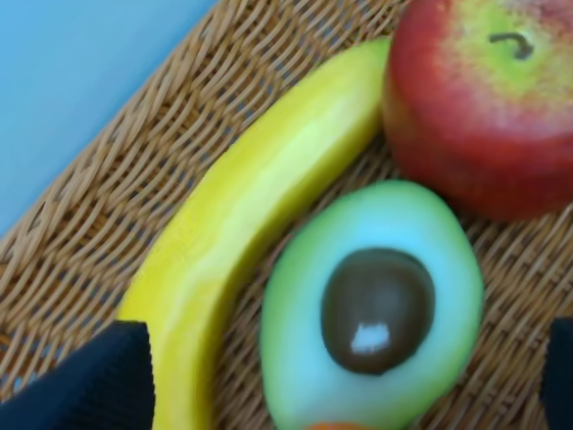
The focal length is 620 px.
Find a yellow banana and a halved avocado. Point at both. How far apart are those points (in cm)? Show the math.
Yellow banana: at (255, 205), depth: about 19.4 cm
Halved avocado: at (374, 306), depth: about 16.1 cm
Offset across the image: about 4.3 cm
Depth offset = 19.4 - 16.1 = 3.3 cm
Total distance = sqrt(offset across the image^2 + depth offset^2) = sqrt(4.3^2 + 3.3^2) = 5.4 cm
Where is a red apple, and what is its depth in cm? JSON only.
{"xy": [515, 77], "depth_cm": 16.2}
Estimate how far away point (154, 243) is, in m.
0.205
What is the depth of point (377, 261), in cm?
16.7
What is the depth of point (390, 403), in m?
0.164
